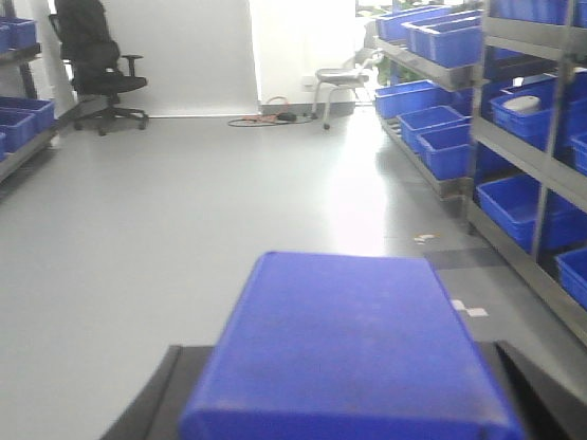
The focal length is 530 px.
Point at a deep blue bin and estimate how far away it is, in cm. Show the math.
Pixel: (346, 390)
Endpoints: (199, 380), (494, 380)
Apparent size = 494 − 199 = 295 px
Actual size ≈ 4.3 cm
Depth = focal length × actual size ÷ apparent size = 530 × 4.3 ÷ 295 = 7.7 cm
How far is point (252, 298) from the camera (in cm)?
9.9
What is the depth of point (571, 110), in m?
1.867
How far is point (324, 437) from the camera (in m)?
0.070
